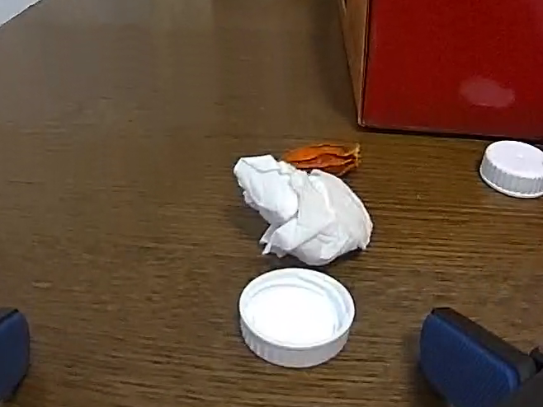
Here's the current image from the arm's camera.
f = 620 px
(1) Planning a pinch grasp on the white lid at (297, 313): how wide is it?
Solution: 0.029 m
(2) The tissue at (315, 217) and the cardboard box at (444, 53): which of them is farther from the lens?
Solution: the cardboard box
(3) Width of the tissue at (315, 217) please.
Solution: 0.041 m
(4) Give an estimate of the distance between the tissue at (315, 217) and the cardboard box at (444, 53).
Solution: 0.105 m
